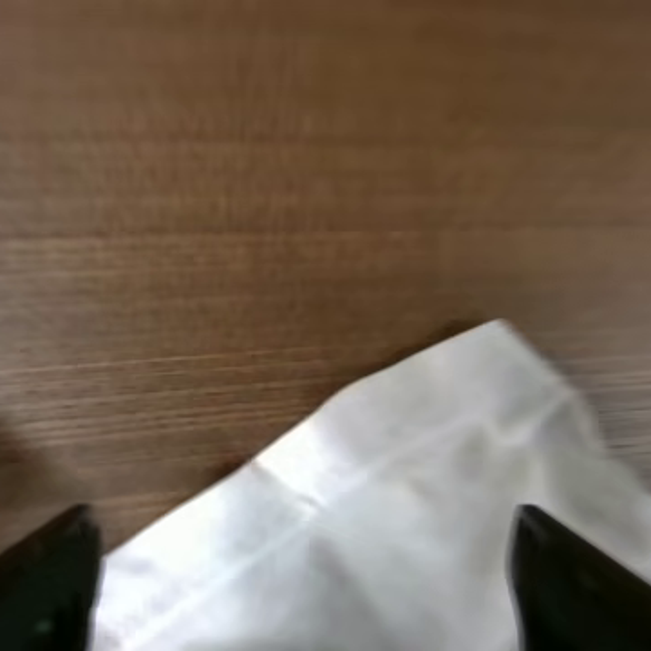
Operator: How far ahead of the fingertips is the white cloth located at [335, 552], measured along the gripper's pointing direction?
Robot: about 1.8 in
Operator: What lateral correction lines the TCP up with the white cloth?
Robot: right 0.3 in
